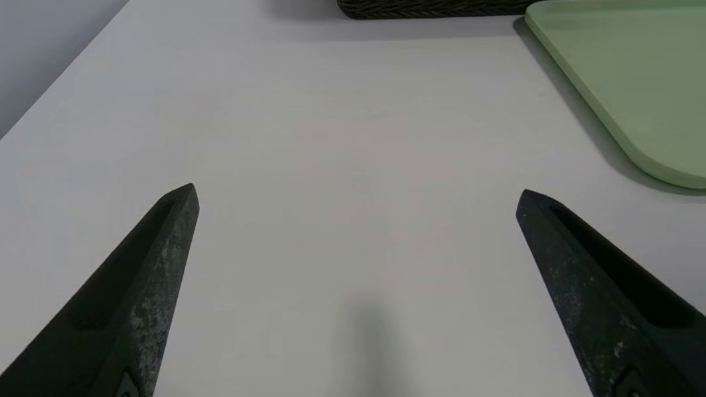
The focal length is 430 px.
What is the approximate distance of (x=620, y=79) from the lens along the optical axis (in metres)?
0.344

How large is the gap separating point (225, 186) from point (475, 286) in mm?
153

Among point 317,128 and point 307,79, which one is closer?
point 317,128

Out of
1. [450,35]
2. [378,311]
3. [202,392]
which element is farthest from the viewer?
[450,35]

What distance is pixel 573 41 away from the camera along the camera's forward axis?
0.393 meters

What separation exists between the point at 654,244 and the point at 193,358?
0.230 meters

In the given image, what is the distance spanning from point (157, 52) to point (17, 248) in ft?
0.785

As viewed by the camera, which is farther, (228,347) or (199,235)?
(199,235)

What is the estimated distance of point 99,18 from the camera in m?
0.463

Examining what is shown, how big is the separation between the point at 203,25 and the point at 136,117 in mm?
173

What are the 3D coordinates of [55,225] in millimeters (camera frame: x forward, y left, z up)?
(234, 170, -15)

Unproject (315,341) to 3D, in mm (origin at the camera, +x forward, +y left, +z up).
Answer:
(184, 16, -62)

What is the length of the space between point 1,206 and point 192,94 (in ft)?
0.507

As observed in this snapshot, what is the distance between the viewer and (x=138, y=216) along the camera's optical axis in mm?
239

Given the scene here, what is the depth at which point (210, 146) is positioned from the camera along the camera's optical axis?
28.8cm

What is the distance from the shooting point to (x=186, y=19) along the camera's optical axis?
45.5 centimetres

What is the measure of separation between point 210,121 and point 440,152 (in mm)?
164

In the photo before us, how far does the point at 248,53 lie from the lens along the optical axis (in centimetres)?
39.2

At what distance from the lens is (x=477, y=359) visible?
0.590ft

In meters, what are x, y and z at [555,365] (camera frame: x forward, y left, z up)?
(0.178, -0.082, -0.068)

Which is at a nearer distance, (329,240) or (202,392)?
(202,392)

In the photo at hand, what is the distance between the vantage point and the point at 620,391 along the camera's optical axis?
8.3cm

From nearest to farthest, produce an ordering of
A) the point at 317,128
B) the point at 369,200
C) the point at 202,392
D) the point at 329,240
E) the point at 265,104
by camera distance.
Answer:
the point at 202,392 → the point at 329,240 → the point at 369,200 → the point at 317,128 → the point at 265,104
